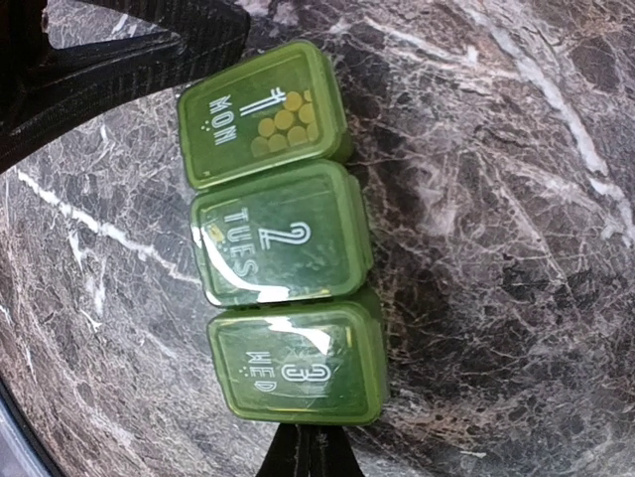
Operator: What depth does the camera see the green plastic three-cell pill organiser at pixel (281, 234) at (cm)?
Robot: ~7.3 cm
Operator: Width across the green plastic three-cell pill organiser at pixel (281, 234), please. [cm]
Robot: ~2.9 cm
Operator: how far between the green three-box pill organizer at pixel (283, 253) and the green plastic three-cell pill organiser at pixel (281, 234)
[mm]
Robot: ~4 mm
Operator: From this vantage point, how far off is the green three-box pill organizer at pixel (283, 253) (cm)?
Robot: ~7.3 cm
